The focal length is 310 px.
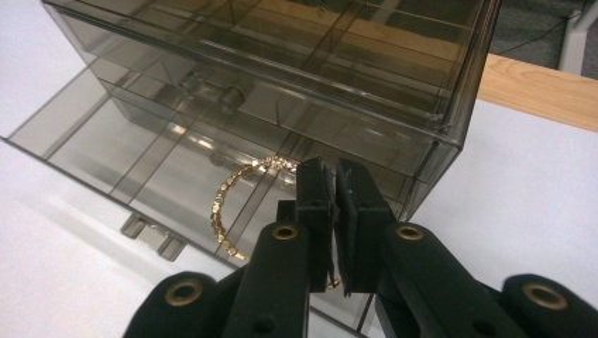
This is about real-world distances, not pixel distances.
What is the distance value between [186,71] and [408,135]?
0.120m

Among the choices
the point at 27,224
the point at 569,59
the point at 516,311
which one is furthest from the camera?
the point at 569,59

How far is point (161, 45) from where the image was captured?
0.522ft

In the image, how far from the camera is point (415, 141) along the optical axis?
5.08 inches

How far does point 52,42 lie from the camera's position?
32.6 centimetres

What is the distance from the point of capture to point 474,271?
19.2 centimetres

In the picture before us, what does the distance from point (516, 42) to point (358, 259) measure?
5.054 feet

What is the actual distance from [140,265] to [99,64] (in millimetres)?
135

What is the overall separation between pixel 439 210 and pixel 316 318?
0.369 ft

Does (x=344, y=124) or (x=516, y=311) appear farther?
(x=344, y=124)

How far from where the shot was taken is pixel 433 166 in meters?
0.133

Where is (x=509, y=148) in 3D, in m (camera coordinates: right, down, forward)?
(0.168, -0.017, 0.241)

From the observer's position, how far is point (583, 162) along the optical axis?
23.2 cm

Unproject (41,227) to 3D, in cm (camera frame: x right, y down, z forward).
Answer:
(-18.0, 4.1, 21.3)

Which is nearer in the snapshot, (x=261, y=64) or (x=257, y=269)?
(x=257, y=269)

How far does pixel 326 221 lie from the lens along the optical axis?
0.079 meters

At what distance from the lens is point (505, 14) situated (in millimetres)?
1326
